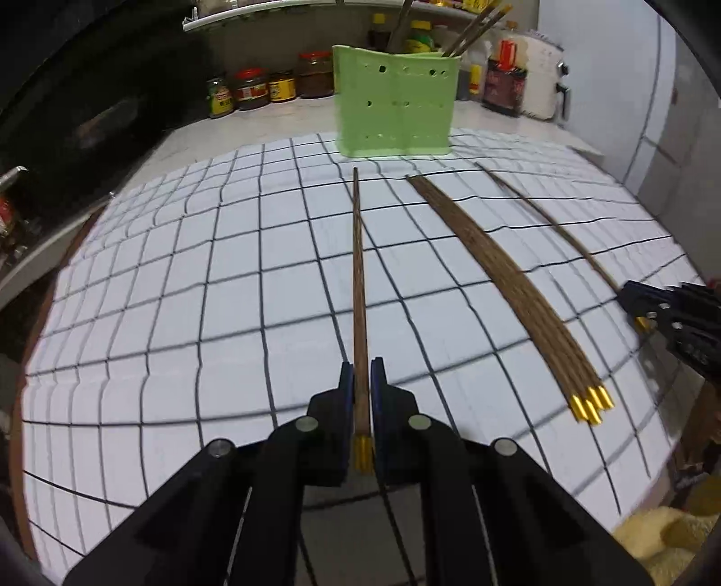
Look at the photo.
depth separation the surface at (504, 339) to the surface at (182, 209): 8.6 cm.
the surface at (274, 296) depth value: 16.3 cm.
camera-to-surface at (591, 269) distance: 18.1 cm.
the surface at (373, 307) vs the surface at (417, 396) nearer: The surface at (417, 396).
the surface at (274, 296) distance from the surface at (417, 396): 10.0 cm.
